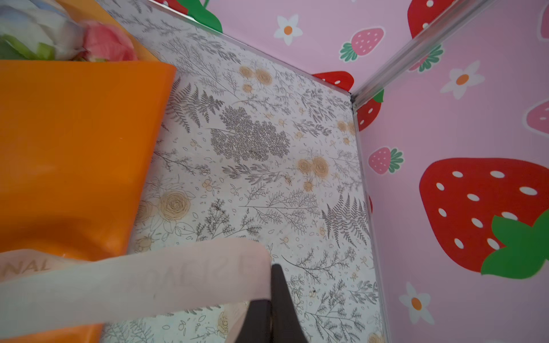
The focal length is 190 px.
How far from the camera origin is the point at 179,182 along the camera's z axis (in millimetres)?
280

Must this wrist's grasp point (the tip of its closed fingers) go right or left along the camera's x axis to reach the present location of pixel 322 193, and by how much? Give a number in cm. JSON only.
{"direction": "right", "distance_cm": 10.4}

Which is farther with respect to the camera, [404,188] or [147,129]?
[404,188]

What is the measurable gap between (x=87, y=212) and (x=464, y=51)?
64.1 centimetres

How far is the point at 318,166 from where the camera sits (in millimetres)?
405

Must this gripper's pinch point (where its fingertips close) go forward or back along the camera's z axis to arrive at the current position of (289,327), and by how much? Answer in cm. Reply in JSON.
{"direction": "back", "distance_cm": 3.5}

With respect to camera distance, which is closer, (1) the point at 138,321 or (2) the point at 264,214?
(1) the point at 138,321

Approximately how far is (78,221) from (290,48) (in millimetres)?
484

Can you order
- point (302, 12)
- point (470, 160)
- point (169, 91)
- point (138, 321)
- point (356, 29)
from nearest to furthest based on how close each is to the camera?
point (138, 321) → point (169, 91) → point (470, 160) → point (302, 12) → point (356, 29)

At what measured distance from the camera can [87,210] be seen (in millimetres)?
207

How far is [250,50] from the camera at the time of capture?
0.433 metres

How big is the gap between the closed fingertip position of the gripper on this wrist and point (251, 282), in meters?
0.017

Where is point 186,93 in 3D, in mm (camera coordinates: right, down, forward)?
(-146, -119, 331)

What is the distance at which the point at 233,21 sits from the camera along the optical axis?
1.366 ft

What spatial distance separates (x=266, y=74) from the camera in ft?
1.410

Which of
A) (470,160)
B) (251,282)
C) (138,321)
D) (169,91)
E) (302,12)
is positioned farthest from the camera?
(302,12)

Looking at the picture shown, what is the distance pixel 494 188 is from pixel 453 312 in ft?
0.645

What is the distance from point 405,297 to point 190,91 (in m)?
0.545

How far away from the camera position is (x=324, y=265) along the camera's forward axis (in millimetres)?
336

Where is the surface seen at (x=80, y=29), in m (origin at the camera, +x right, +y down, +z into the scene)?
(-0.227, -0.153, 0.229)

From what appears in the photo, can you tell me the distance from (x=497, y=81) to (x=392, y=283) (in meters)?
0.389

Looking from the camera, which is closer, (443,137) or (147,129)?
(147,129)

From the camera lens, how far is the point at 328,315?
0.310 meters

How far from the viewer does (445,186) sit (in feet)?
1.153

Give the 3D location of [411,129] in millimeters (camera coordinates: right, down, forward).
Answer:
(315, -79, 431)

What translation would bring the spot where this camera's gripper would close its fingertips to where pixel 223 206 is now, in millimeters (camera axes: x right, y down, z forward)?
(-72, 6, 201)

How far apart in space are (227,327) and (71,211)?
219mm
